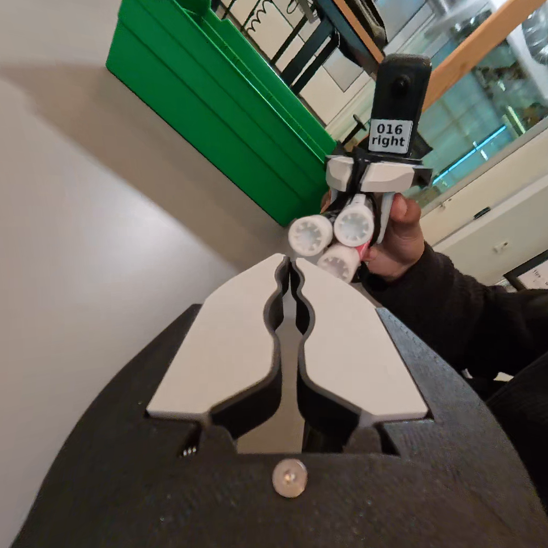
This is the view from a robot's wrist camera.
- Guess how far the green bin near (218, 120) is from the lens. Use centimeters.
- Roughly 34 centimeters from the viewpoint.
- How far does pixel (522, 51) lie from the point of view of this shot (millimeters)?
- It's 3036 millimeters away.
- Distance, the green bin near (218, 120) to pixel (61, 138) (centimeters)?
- I'd say 16 centimeters.
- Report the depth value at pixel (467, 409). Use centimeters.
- The depth is 6 centimeters.
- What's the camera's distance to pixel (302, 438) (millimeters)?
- Around 218 millimeters.
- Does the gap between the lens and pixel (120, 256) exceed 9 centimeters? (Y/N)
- Y.
